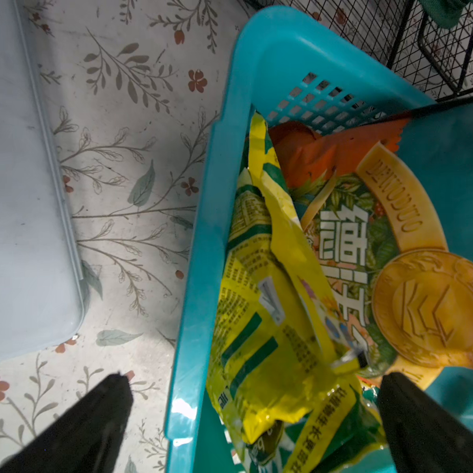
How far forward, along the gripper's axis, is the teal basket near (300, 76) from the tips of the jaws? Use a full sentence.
Looking down the gripper's axis, the fingertips are behind the teal basket by 4.6 inches.
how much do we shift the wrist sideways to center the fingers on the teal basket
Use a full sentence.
For the fingers to line up with the teal basket, the hand should shift 1.2 inches to the right.
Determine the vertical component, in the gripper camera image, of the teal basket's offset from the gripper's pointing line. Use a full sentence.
The vertical component of the teal basket's offset from the gripper axis, in the wrist image, is 3.8 inches up.
